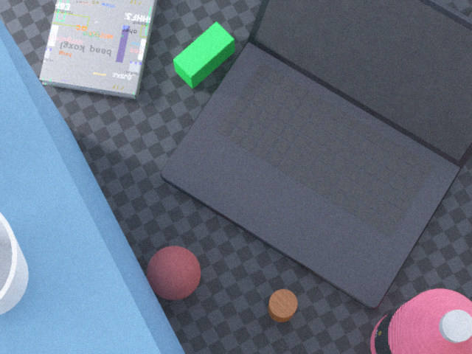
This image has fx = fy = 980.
Of the bottle near (426, 326) and the point at (321, 240), the one farther from the camera is the point at (321, 240).
Relative to the camera, the laptop near (336, 134) sits at a depth of 1.3 metres.
The z-distance from the camera to the cylinder near (282, 305) is 1.2 metres.
Comparing the point at (21, 220) and the point at (213, 63), the smaller distance from the camera belongs to the point at (21, 220).
From where the picture was taken, the point at (324, 167) is about 1.3 metres away.
The estimated depth of the point at (437, 214) from the camera is 1.3 metres.
By my estimate, the ball near (173, 273) is 1.2 metres from the camera.
The image puts the point at (416, 300) at a depth of 1.0 metres.
